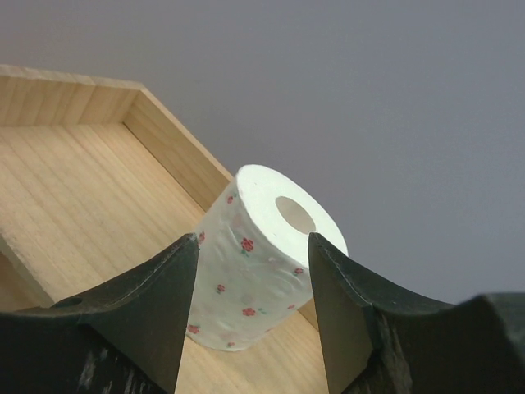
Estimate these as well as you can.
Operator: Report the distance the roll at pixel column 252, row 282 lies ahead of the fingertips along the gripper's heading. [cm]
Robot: 1.3
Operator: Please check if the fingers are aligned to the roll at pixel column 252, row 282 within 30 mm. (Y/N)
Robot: N
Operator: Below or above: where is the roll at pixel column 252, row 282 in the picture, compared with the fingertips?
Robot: below
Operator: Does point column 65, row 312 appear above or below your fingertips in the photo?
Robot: below
